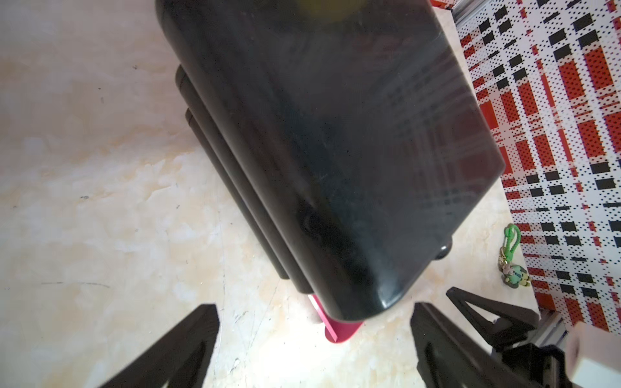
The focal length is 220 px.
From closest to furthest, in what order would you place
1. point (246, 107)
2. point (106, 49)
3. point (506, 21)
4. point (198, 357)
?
point (198, 357) < point (246, 107) < point (106, 49) < point (506, 21)

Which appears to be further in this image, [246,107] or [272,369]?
[272,369]

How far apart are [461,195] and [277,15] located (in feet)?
0.492

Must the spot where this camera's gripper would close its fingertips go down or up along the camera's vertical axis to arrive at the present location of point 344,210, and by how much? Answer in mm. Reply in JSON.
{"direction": "up", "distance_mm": 42}

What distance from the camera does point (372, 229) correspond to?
11.3 centimetres

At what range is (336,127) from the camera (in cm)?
11.3

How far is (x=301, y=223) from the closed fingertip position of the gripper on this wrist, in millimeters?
39

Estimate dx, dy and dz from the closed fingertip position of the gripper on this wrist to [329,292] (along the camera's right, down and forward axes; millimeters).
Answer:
(9, 0, 22)

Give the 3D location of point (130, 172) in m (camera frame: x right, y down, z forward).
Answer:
(-0.189, -0.018, 0.226)

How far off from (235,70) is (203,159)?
17.8 centimetres

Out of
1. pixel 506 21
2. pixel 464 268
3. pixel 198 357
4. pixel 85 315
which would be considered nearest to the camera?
pixel 198 357

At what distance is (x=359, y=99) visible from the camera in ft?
0.399

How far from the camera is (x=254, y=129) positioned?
0.108 m

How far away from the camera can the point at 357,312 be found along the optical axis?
114 mm

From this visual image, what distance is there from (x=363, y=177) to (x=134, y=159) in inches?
9.58

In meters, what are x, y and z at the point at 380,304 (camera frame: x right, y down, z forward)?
(0.035, 0.054, 0.112)

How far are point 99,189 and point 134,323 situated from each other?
0.127 meters

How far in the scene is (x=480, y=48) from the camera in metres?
0.544

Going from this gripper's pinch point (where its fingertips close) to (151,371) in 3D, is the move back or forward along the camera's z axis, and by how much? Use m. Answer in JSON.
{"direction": "back", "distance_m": 0.034}

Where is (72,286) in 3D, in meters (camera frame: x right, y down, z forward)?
(-0.217, 0.080, 0.196)

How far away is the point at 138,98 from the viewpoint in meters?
0.238

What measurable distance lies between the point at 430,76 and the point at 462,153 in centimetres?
5.6

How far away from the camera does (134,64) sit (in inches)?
9.49

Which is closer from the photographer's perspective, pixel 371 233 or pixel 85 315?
pixel 371 233

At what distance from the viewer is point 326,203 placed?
0.360 feet

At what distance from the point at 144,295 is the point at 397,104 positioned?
0.906 feet
